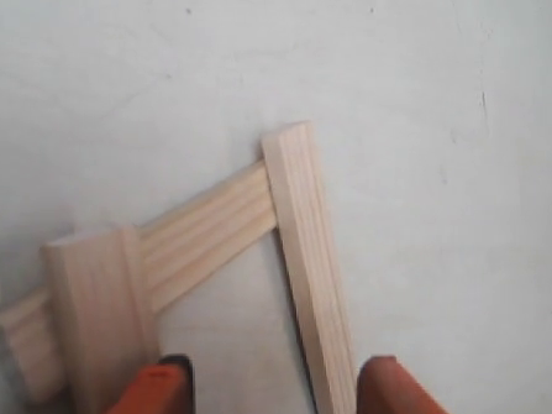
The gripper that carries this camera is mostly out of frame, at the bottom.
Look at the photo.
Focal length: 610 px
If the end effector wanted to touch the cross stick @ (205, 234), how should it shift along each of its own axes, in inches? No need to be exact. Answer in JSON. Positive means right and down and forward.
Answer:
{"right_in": -1, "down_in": -1, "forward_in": 2}
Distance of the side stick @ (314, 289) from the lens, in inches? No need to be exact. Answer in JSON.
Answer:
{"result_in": 7}
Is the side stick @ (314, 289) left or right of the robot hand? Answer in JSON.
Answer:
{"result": "right"}
